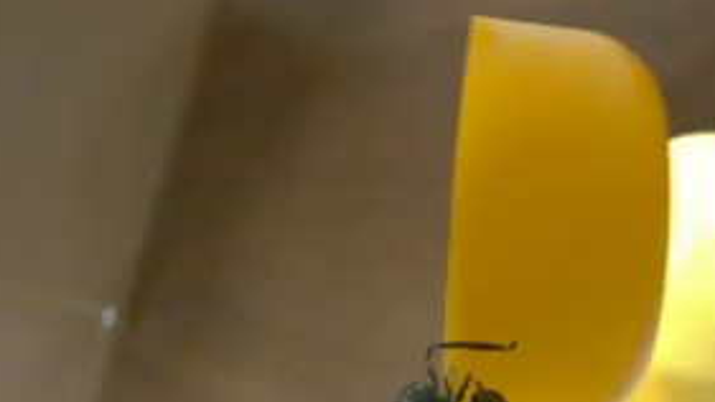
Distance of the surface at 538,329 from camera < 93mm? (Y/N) N
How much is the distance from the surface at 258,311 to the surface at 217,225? 152mm
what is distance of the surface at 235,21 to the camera 962mm
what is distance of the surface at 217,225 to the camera 830mm
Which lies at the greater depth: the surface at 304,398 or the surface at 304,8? the surface at 304,8
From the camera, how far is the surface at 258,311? 705mm
